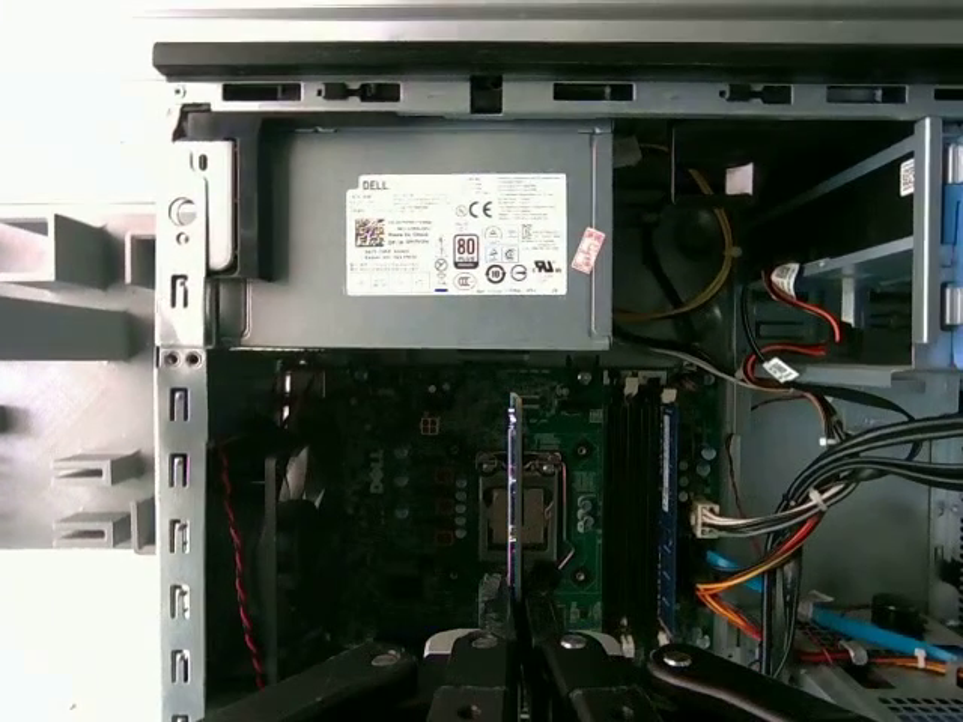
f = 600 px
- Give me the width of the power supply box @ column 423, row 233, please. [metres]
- About 0.079 metres.
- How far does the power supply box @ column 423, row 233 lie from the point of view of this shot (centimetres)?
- It's about 21.0 centimetres away.
